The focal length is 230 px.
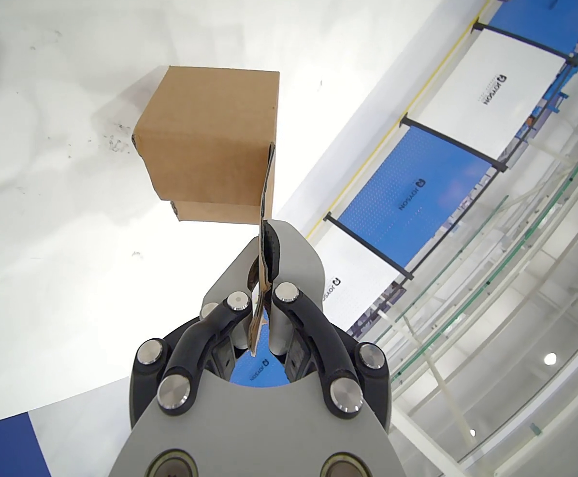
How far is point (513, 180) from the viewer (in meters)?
3.481

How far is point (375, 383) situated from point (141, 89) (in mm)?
236

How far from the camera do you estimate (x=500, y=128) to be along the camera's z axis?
2.359 m

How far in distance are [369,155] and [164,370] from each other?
119.17 inches

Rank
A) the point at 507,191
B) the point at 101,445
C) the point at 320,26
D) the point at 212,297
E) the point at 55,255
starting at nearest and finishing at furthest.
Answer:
the point at 212,297, the point at 55,255, the point at 320,26, the point at 101,445, the point at 507,191

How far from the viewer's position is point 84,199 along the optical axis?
0.183 m

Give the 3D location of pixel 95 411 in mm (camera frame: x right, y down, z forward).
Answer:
(-1587, 1431, 1685)

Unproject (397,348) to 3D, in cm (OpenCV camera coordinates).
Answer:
(184.6, 193.7, 413.8)

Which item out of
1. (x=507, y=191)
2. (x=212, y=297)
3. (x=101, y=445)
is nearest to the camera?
(x=212, y=297)

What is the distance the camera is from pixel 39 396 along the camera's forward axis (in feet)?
0.881

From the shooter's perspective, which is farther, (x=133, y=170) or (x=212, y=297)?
(x=133, y=170)

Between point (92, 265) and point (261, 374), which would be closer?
point (92, 265)

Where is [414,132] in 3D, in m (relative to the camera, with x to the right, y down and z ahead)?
(1.442, -1.232, 2.760)

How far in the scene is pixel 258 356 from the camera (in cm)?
309.5

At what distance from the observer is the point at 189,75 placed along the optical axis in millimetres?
140

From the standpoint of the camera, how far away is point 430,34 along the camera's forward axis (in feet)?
6.448

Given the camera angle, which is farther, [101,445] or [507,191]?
[507,191]

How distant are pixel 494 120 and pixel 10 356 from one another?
351.0 centimetres

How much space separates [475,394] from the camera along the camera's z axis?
3622 millimetres

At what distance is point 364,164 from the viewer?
280.8 centimetres

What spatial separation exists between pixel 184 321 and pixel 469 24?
382.8 centimetres

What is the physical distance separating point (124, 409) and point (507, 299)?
522.5cm

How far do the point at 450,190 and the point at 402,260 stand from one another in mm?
917
